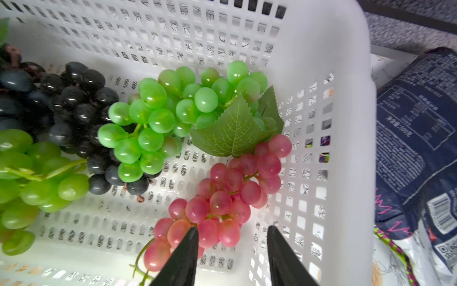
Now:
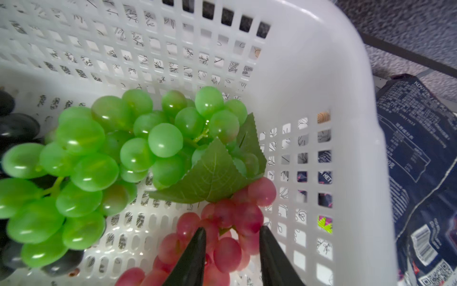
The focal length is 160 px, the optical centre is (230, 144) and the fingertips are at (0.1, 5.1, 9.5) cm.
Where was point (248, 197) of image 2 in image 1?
[268, 150]
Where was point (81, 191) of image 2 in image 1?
[153, 132]
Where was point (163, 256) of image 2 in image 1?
[201, 192]
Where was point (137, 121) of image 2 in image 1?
[186, 88]
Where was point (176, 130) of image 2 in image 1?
[213, 92]
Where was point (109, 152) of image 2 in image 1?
[169, 108]
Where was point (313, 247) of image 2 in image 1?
[313, 193]
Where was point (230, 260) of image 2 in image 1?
[252, 195]
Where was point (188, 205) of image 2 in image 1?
[219, 159]
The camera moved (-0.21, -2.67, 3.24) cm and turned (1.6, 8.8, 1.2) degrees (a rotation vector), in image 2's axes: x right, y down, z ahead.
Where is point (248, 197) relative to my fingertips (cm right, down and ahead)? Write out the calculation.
In image 1: (268, 150)
Lens distortion: small
With the camera's turn undone = (268, 150) rotated by (-1.6, -8.8, -1.2) degrees = (243, 154)
Shift in y = 154 - 197 = -43 px
Pixels from centre = 154 - 144 = 10 px
Depth = (focal length · move down - pixels from centre · move ahead) / shift = (160 · (-2.67) - 10 · 3.24) / (-43) = (-427.2 - 32.4) / (-43) = -459.6 / (-43) = 10.7 cm
Right of the camera ≈ 1.2 cm
Down from the camera ≈ 3.3 cm
Offset = (right, down, depth) - fingertips = (1.2, 3.3, 10.7) - (0.1, 5.1, 9.5) = (1.1, -1.8, 1.2) cm
Between the fingers? no
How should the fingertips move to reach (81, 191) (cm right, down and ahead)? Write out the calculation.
In image 1: (153, 132)
Lens distortion: small
With the camera's turn undone = (153, 132) rotated by (-1.6, -8.8, -1.2) degrees = (120, 138)
Shift in y = 138 - 191 = -53 px
Pixels from centre = 138 - 144 = -6 px
Depth = (focal length · move down - pixels from centre · move ahead) / shift = (160 · (-2.67) - (-6) · 3.24) / (-53) = (-427.2 - (-19.44)) / (-53) = -407.76 / (-53) = 7.7 cm
Right of the camera ≈ -7.2 cm
Down from the camera ≈ 2.1 cm
Offset = (right, down, depth) - fingertips = (-7.2, 2.1, 7.7) - (0.1, 5.1, 9.5) = (-7.3, -3.0, -1.8) cm
Between the fingers? no
